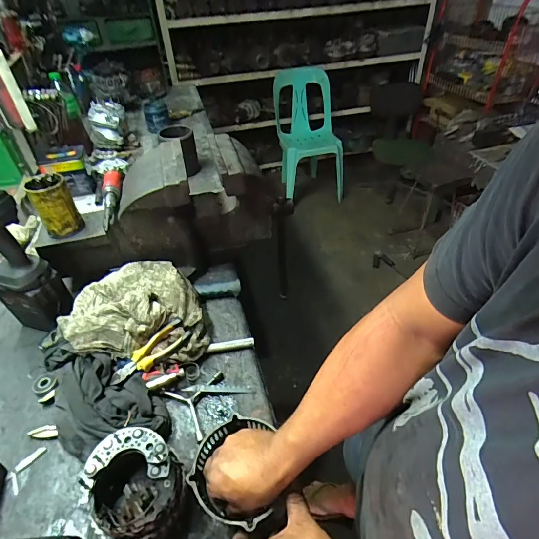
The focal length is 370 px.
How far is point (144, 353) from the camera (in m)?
0.650
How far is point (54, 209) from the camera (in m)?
0.742
